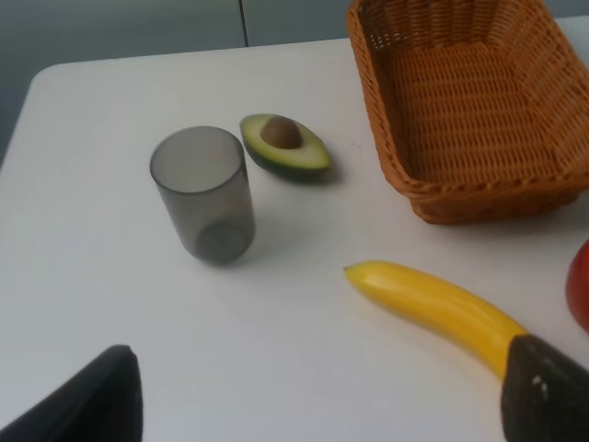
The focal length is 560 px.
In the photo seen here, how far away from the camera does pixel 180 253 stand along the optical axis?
0.472 meters

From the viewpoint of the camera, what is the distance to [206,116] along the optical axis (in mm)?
581

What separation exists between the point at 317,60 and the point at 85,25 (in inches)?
11.95

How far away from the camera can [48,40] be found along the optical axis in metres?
0.714

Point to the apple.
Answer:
(582, 295)

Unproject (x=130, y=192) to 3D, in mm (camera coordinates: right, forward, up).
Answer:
(-157, 518, 29)

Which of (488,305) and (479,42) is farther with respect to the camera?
(479,42)

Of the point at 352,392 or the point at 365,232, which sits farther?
the point at 365,232

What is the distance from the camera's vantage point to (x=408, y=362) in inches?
15.90

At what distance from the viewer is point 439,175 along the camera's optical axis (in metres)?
0.493

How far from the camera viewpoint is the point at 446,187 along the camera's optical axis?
0.414m

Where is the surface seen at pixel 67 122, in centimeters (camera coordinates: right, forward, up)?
(-24.1, 58.3, 10.6)

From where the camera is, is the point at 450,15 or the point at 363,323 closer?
the point at 363,323

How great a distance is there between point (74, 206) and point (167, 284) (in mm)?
130

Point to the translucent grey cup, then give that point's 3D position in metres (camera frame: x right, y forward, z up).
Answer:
[203, 193], at (-0.067, 0.386, 0.021)

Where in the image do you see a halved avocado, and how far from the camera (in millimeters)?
(283, 146), 498 millimeters

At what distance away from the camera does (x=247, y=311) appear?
43.5 centimetres

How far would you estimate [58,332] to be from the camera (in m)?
0.431

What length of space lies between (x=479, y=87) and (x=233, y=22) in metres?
0.329

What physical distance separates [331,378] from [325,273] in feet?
0.291
